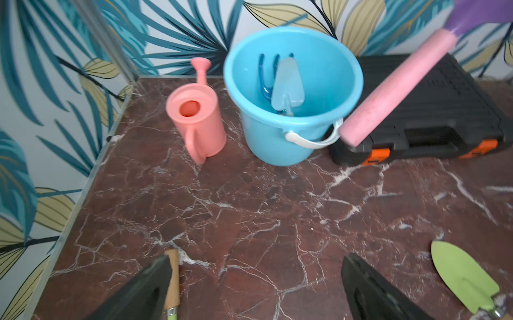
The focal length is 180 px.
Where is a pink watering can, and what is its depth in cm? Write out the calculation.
Location: (191, 103)
Endpoints: (169, 117), (218, 106)
Span in the image = sqrt((218 - 169)^2 + (117 - 106)^2) = 50 px
True span: about 8.3 cm
Distance = focal length * true span / span in the image = 180 * 8.3 / 50 = 29.9 cm
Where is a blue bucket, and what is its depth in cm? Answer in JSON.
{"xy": [330, 69], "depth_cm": 31.2}
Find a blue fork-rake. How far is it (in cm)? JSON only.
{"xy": [266, 90], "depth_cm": 34.1}
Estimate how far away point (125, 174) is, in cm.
37.6
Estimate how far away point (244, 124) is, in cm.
29.7
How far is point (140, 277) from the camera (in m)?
0.07
